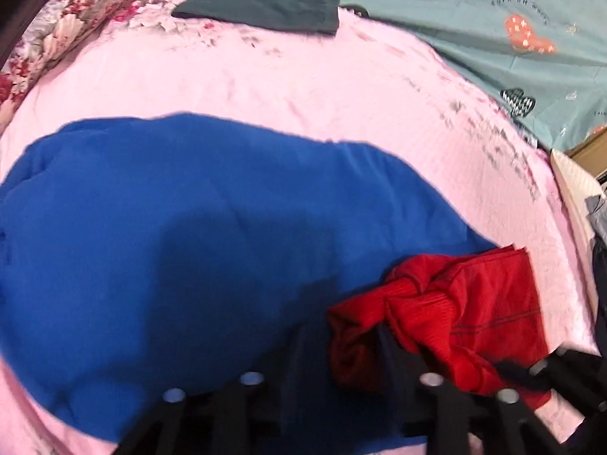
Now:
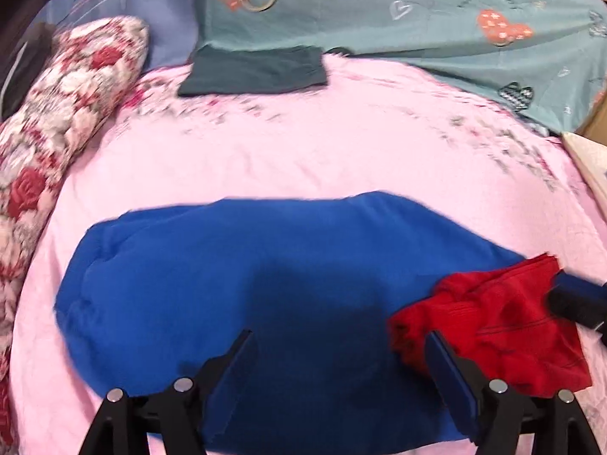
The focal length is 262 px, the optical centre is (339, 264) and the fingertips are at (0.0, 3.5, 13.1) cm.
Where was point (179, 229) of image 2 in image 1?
[120, 144]
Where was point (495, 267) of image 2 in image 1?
[466, 251]
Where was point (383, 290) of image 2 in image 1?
[344, 256]
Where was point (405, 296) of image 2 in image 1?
[365, 271]
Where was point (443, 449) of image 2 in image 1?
[406, 451]
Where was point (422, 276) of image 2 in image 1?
[390, 248]
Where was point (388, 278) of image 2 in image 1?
[353, 241]
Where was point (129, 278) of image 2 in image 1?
[48, 201]
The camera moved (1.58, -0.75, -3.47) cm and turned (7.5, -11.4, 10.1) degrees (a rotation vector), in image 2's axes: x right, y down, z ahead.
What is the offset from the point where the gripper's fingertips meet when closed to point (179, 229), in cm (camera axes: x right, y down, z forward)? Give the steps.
Match in image 1: (120, 144)
Lens distortion: too large to triangulate
Estimated depth ≈ 15.1 cm
Right of the camera ≈ -10.7 cm
Down from the camera ≈ -2.3 cm
Offset = (right, down, depth) − fingertips = (-10.7, -2.3, 15.1) − (0.0, 3.5, 13.1) = (-10.7, -5.8, 2.0) cm
Between the fingers? no
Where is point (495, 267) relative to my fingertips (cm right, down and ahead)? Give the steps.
Match in image 1: (466, 251)
Lens distortion: too large to triangulate
Estimated depth ≈ 21.5 cm
Right of the camera ≈ 14.7 cm
Down from the camera ≈ 0.2 cm
Offset = (right, down, depth) − fingertips = (14.7, 0.2, 21.5) − (0.0, 3.5, 13.1) = (14.7, -3.3, 8.4) cm
Between the fingers? no
